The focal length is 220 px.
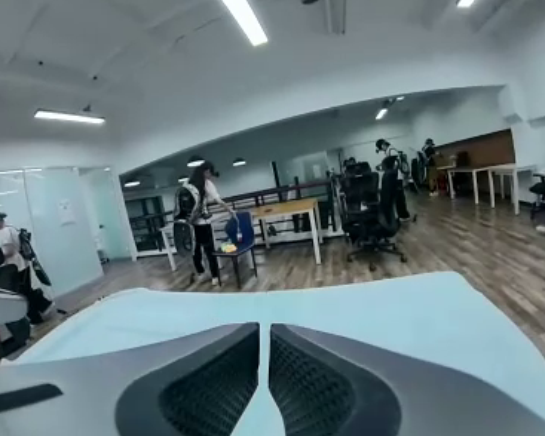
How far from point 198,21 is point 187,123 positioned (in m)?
1.868

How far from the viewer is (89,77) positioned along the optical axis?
9.283 ft

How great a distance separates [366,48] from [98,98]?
495.1 cm

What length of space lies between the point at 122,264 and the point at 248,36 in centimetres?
515.8

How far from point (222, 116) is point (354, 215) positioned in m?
2.887

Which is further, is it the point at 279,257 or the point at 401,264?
the point at 279,257

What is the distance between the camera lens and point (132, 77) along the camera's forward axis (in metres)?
3.319

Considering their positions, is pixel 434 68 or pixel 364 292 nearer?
pixel 364 292

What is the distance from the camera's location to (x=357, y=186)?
9.460 ft

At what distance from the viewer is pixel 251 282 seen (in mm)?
2548

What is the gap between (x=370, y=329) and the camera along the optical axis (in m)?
0.390

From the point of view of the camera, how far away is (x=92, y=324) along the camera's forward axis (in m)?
0.542

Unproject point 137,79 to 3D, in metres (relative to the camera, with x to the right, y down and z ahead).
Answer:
(-2.522, -2.620, 3.417)

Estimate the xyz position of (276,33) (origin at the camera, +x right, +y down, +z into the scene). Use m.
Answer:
(0.089, -2.975, 3.006)

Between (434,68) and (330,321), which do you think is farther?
(434,68)

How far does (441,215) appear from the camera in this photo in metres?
3.564

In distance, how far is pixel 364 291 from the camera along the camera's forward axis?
518mm

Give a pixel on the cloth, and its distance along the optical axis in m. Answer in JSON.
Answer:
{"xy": [386, 306], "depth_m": 0.446}
